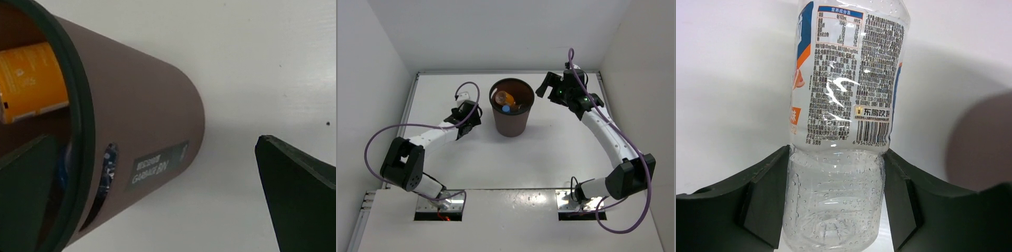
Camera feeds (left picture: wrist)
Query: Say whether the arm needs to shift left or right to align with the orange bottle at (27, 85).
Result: left
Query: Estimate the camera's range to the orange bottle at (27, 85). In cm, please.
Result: about 27.7 centimetres
